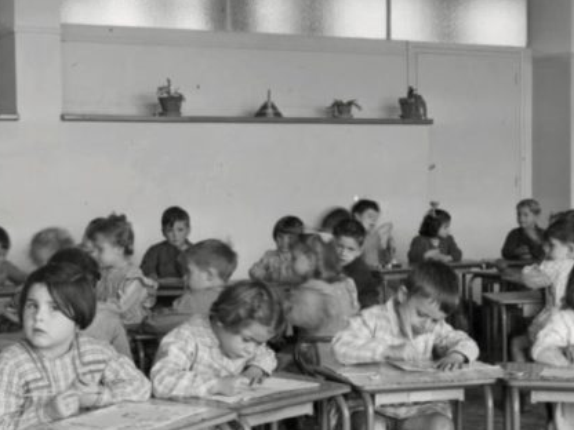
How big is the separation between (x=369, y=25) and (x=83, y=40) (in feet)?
9.23

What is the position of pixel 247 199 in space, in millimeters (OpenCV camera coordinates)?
(-332, -133, 9649)

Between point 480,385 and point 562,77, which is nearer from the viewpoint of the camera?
point 480,385

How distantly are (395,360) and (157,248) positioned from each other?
13.3 feet

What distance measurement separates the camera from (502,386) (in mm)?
3898

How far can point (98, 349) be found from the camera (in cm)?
372

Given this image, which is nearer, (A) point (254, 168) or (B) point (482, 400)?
(B) point (482, 400)

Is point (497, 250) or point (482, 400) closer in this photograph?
point (482, 400)

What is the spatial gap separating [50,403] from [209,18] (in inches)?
266

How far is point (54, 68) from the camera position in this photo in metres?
8.69

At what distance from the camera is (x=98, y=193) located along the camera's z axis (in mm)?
8995

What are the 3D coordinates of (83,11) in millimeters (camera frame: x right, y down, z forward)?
(-1647, -1647, 9270)

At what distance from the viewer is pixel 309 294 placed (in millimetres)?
5222

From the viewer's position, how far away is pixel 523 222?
8.94 meters

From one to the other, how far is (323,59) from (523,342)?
524 centimetres

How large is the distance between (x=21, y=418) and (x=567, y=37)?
8.70 meters

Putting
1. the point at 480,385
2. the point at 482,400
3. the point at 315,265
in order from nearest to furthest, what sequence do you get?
the point at 480,385 < the point at 315,265 < the point at 482,400

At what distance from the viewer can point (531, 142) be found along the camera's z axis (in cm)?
1147

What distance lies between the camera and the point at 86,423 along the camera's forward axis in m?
3.19

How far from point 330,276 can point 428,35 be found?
5.98 meters

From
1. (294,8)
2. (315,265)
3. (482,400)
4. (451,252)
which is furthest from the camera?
(294,8)

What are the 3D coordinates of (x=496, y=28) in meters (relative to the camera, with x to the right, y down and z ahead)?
(2.09, -1.87, 11.34)

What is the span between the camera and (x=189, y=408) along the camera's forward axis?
339 cm
